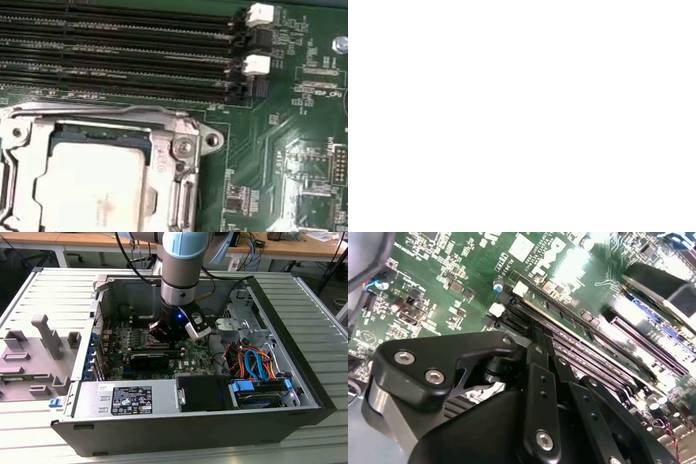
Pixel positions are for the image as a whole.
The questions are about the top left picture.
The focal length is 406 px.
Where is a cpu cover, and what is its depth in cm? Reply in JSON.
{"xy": [182, 204], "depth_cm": 16.5}
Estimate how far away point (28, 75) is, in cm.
17.5
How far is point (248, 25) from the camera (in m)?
0.163
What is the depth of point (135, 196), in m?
0.164
